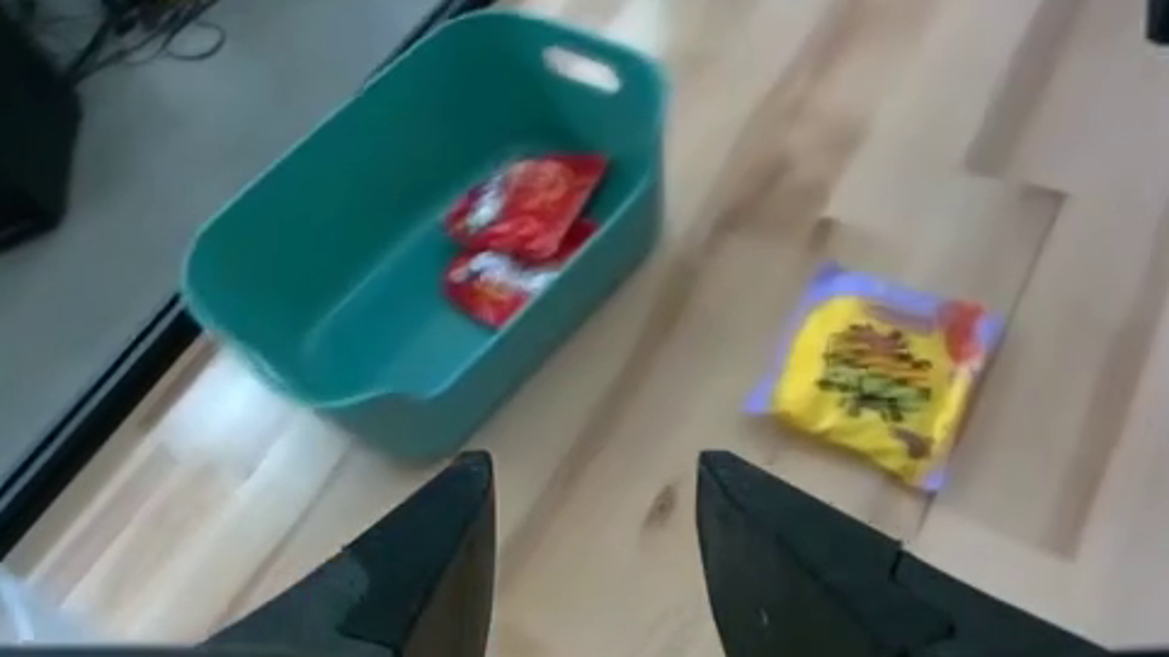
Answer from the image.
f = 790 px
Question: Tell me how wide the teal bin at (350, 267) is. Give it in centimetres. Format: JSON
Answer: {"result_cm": 15.5}

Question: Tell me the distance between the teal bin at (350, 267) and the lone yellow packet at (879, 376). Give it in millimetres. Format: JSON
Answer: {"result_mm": 257}

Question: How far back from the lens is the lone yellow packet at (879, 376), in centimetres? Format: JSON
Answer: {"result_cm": 28.9}

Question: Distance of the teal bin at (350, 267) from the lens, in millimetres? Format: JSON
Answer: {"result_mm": 409}

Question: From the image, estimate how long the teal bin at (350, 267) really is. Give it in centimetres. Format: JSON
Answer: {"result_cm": 22.0}

